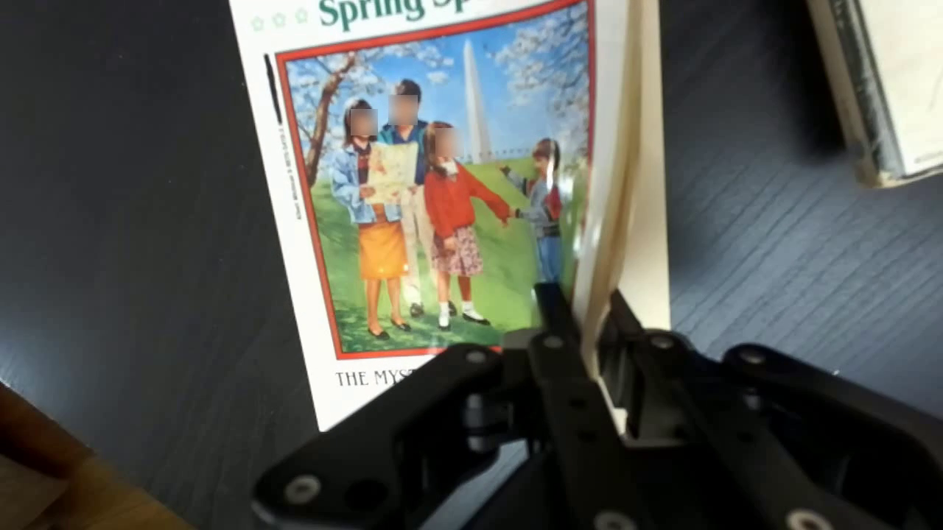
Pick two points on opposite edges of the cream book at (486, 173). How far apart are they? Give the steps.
Physical size ≈ 13.9 cm
Endpoints: (275, 215), (661, 139)
Size in the image = √((661 - 275)² + (215 - 139)²) = 393 px
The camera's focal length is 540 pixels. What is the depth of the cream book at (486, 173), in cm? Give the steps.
Depth = focal length × physical size / size in the image = 540 × 13.9 / 393 = 19.1 cm
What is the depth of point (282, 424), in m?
0.226
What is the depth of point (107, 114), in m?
0.202
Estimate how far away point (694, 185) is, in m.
0.178
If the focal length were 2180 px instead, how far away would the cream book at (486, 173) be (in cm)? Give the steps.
Depth = focal length × physical size / size in the image = 2180 × 13.9 / 393 = 77.1 cm
